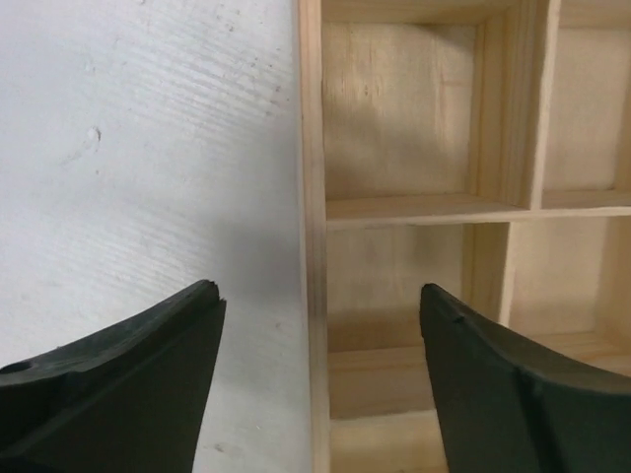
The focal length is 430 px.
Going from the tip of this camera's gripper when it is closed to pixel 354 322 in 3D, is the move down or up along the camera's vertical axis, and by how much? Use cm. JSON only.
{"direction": "down", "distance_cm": 2.2}

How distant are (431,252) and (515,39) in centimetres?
9.3

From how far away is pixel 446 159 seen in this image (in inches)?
7.33

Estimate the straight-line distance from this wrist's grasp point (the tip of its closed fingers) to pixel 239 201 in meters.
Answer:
0.06

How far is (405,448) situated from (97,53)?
23.4 cm

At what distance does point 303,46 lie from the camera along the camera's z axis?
12.7cm

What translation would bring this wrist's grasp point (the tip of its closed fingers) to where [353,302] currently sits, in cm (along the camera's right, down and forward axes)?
(1.7, 1.2, 5.0)

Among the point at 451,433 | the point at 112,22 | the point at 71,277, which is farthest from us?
the point at 71,277

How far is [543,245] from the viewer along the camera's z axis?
0.648 feet

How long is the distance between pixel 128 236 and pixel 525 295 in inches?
7.36

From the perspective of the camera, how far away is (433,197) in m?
0.18

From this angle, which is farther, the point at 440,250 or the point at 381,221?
the point at 440,250

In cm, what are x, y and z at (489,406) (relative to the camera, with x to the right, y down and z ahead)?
(3.3, 3.3, 8.0)

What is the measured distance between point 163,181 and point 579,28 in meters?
0.19

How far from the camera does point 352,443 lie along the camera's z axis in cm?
22.0

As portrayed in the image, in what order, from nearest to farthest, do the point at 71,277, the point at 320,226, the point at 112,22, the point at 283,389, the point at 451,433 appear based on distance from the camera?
the point at 451,433 < the point at 320,226 < the point at 112,22 < the point at 71,277 < the point at 283,389

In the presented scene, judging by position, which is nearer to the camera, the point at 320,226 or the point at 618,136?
the point at 320,226

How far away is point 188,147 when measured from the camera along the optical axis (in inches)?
7.08

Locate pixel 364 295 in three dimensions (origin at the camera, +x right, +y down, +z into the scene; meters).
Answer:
(0.023, 0.027, 0.199)

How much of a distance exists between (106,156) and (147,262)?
0.155ft

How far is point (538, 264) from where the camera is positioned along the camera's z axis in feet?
0.66

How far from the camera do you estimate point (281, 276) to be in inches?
7.72

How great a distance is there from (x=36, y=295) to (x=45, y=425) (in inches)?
5.95

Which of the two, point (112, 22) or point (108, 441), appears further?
point (112, 22)

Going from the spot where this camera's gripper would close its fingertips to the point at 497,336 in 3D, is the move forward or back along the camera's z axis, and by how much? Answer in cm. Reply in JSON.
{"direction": "back", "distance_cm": 5.7}

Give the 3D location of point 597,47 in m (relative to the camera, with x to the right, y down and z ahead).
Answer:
(0.124, -0.083, 0.181)

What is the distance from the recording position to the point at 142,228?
18.6cm
